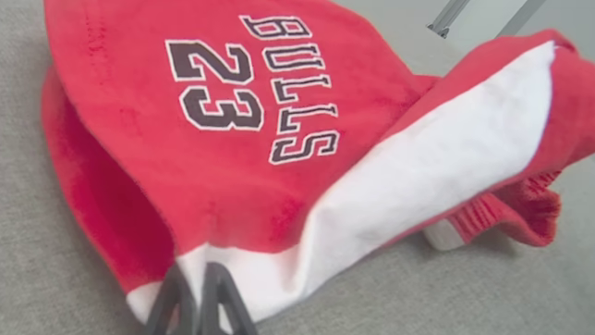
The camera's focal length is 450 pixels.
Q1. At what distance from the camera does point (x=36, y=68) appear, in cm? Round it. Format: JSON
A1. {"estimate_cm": 16}

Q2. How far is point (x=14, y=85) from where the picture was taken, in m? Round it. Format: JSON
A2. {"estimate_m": 0.14}

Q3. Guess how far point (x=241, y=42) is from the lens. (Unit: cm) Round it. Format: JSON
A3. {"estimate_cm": 16}

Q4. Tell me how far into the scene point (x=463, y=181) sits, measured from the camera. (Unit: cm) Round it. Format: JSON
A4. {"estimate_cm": 16}

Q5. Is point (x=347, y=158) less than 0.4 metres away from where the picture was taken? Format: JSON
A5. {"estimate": true}

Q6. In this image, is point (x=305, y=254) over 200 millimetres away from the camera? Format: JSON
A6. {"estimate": false}

